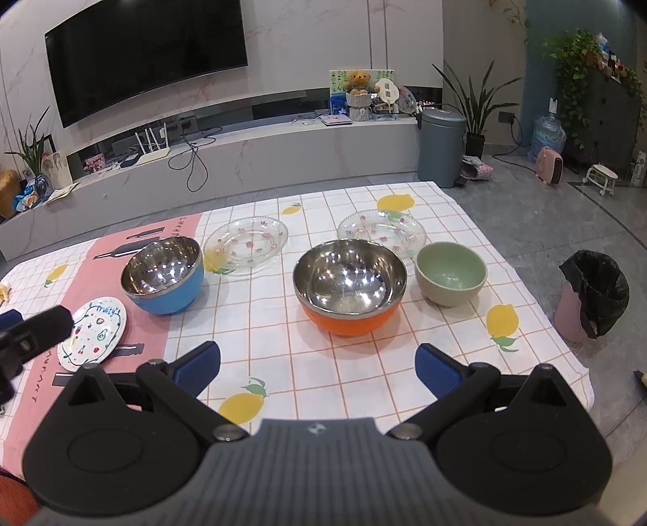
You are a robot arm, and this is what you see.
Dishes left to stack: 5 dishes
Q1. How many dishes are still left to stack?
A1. 5 dishes

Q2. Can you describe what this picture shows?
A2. A robot's two dark arms are at a table with a lemon-print grid cloth, set with bowls and plates, in a room with a wall-mounted TV and potted plants.

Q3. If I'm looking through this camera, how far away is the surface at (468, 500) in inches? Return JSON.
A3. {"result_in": 1.3}

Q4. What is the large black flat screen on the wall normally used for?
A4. Watching TV or videos

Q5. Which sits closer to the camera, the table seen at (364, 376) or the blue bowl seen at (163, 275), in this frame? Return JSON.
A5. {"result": "table"}

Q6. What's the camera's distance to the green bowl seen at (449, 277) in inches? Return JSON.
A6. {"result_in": 15.3}

